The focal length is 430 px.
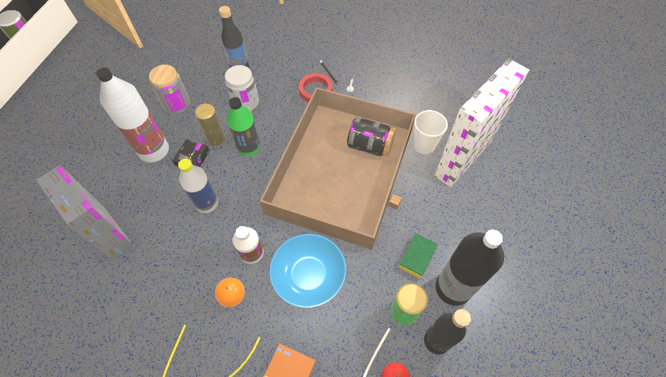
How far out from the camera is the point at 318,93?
1280 mm

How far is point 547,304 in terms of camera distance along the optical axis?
1.029 m

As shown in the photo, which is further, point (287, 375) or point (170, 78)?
point (170, 78)

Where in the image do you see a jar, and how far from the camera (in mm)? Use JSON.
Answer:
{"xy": [371, 137], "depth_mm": 1168}

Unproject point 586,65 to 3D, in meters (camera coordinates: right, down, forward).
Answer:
(0.821, -0.398, 1.404)

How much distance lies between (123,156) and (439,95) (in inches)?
37.76

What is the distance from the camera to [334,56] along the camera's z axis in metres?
1.434

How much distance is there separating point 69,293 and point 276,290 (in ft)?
1.675

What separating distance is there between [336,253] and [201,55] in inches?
33.02

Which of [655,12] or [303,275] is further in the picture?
[655,12]

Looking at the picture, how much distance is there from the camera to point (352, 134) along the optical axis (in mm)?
1179

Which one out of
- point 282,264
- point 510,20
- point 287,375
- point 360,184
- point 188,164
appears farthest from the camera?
point 510,20

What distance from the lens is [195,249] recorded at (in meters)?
1.105

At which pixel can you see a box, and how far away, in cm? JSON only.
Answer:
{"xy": [192, 152], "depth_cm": 121.6}

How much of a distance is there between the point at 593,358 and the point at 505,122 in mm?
667

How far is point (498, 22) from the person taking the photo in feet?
4.944

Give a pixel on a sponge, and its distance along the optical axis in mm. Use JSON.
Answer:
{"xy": [418, 255], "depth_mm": 1061}

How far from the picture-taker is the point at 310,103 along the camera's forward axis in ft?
4.083

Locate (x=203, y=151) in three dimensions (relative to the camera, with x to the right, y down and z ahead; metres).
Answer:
(-0.364, -0.103, 1.220)

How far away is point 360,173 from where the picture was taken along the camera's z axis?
3.960 ft
